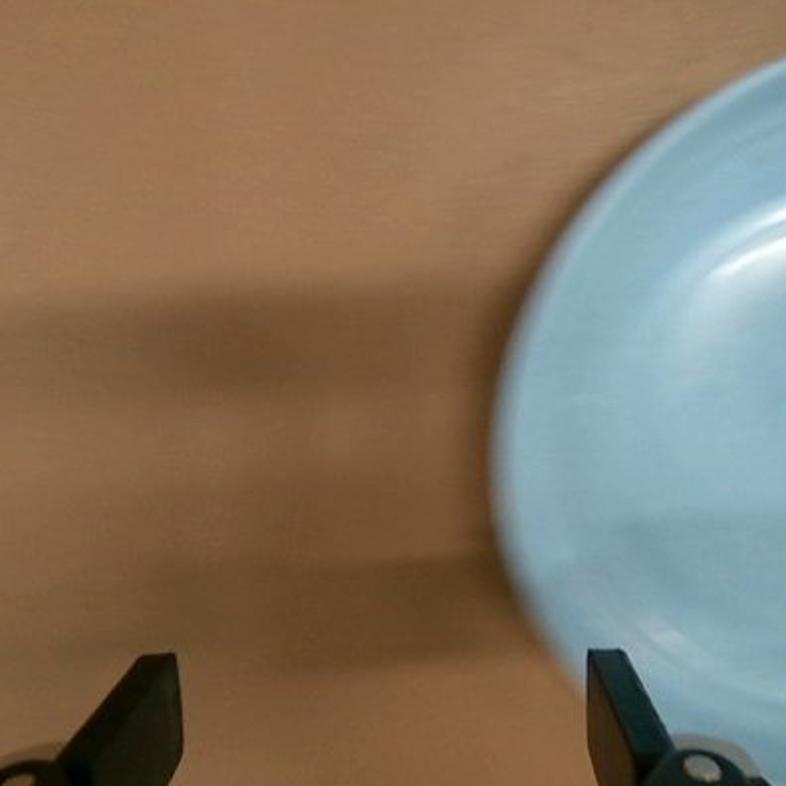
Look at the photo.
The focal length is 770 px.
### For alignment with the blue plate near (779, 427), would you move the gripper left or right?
Right

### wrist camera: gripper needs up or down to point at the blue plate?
Up

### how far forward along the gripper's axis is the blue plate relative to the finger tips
0.048 metres

